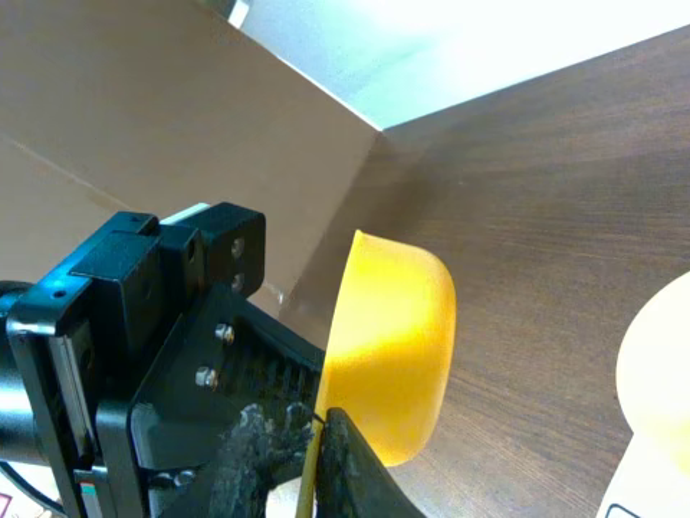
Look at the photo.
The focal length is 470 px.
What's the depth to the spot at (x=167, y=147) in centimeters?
About 86.7 cm
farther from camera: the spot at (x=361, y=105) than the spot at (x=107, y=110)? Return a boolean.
True
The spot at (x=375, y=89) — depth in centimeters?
About 87.1 cm
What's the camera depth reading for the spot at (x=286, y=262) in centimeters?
About 96.8 cm
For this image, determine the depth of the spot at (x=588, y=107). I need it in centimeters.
About 53.1 cm
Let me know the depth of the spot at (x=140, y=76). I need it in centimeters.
About 83.6 cm
